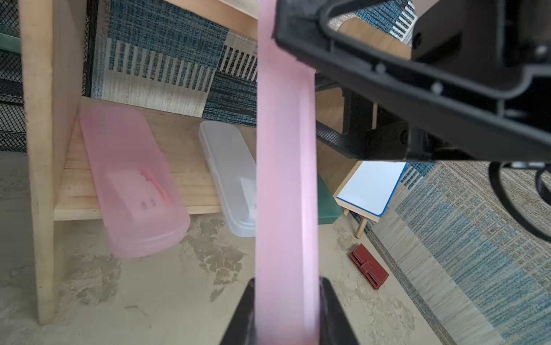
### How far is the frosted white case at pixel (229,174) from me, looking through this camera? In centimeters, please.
36 centimeters

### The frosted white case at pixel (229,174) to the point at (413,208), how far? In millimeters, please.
651 millimeters

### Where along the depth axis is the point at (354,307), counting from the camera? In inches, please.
23 inches

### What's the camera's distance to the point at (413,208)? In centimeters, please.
75 centimeters

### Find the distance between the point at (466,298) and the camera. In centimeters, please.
64 centimeters

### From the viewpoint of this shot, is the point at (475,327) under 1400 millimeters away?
yes

